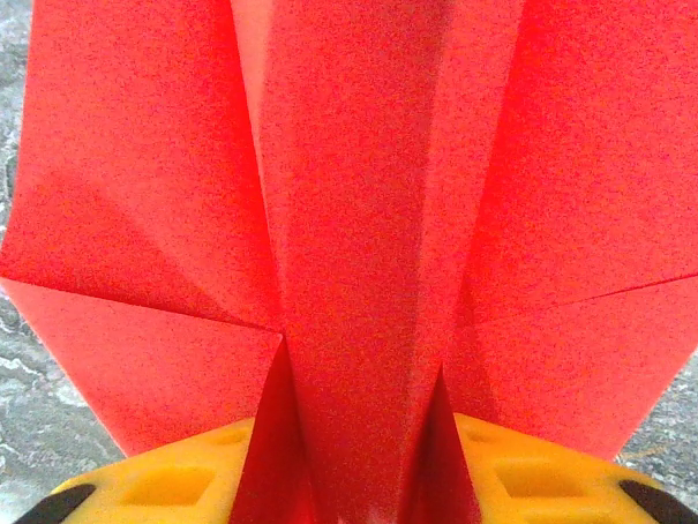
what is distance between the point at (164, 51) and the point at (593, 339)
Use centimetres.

around 9.4 centimeters

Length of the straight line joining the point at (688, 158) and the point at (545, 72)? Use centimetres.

around 3.1 centimeters

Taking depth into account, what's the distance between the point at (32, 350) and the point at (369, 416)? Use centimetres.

around 6.8 centimeters

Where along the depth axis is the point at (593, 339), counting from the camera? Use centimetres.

around 8.5 centimeters

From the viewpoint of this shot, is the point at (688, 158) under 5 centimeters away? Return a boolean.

false

